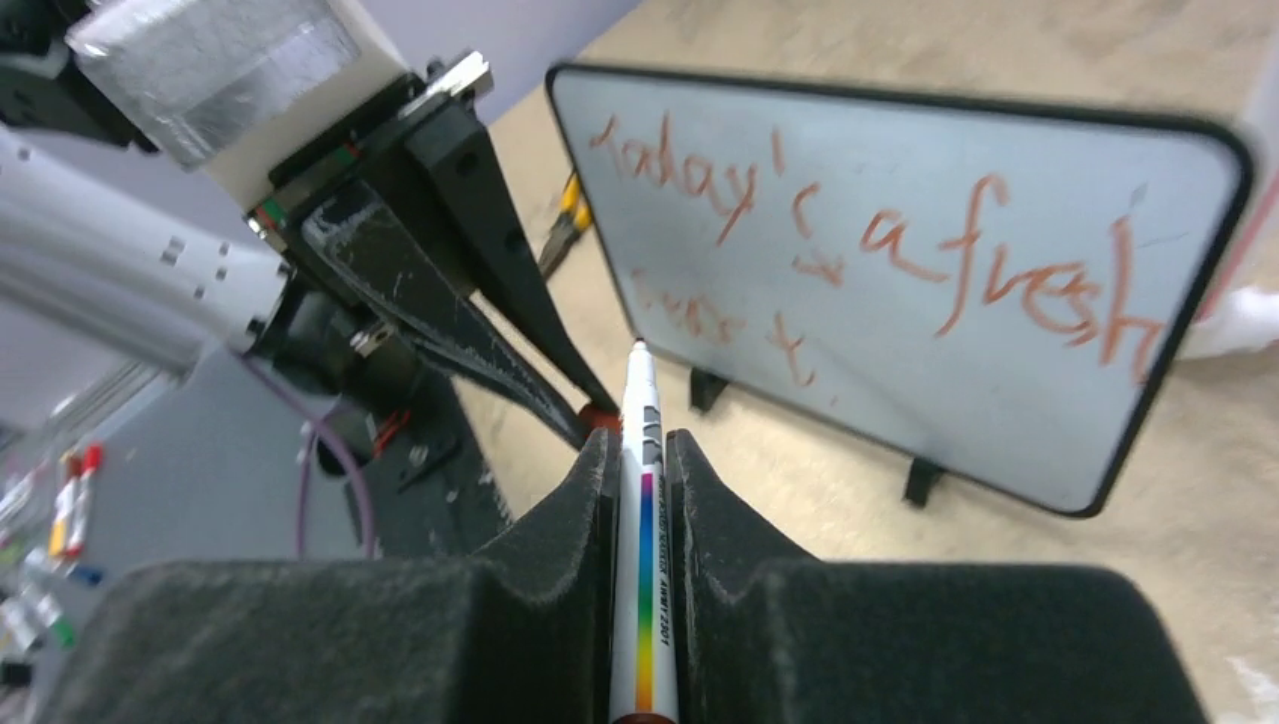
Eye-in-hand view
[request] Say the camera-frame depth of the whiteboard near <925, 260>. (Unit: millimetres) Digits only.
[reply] 268
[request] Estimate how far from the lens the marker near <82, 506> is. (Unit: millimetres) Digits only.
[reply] 707
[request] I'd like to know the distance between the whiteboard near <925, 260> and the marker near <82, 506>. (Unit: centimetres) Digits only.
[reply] 87.8
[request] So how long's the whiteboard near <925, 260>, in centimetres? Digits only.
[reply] 29.9
